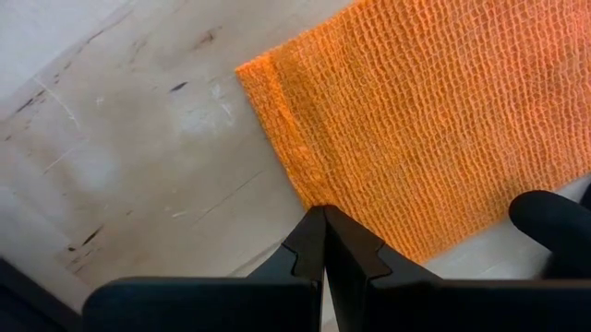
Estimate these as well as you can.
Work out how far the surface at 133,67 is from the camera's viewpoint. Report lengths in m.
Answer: It's about 0.086 metres away.
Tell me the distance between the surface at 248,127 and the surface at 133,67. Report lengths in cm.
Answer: Roughly 3.7 centimetres in a straight line.
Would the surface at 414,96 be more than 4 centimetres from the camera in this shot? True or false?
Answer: True.
